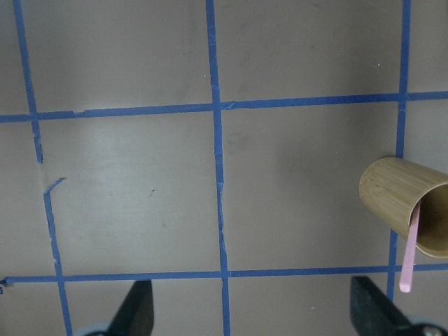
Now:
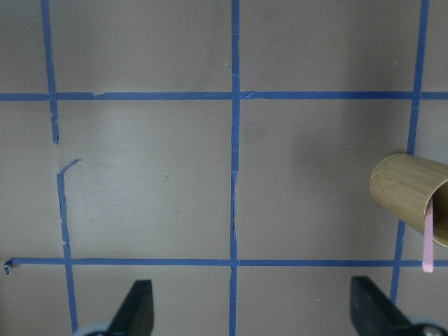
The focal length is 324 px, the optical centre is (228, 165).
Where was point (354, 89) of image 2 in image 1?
[337, 94]
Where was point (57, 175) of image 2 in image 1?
[44, 194]
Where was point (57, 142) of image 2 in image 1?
[41, 162]
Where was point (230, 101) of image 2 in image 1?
[211, 112]
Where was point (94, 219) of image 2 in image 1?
[83, 236]
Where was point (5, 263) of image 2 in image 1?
[0, 282]
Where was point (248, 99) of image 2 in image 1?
[228, 109]
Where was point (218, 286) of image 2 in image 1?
[210, 298]
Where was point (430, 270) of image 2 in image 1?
[408, 289]
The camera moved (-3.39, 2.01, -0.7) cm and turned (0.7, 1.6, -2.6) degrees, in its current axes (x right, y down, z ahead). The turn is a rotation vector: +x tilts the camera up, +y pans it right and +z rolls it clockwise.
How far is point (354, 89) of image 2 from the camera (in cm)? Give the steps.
In image 1: (337, 94)
Lens distortion: small
Without the rotation = (337, 94) rotated by (-0.7, -1.6, 2.6) degrees = (330, 104)
Shift in x = 330 - 354 = -24 px
Pixels from centre = 330 - 228 = 102 px
Depth = (focal length * move right - pixels from centre * move ahead) / shift = (324 * (-3.39) - 102 * (-0.7)) / (-24) = (-1098.36 - (-71.4)) / (-24) = -1026.96 / (-24) = 42.8 cm
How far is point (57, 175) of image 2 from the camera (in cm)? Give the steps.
In image 1: (44, 194)
Lens distortion: small
Without the rotation = (44, 194) rotated by (-0.7, -1.6, 2.6) degrees = (30, 190)
Shift in x = 30 - 57 = -27 px
Pixels from centre = 30 - 228 = -198 px
Depth = (focal length * move right - pixels from centre * move ahead) / shift = (324 * (-3.39) - (-198) * (-0.7)) / (-27) = (-1098.36 - 138.6) / (-27) = -1236.96 / (-27) = 45.8 cm
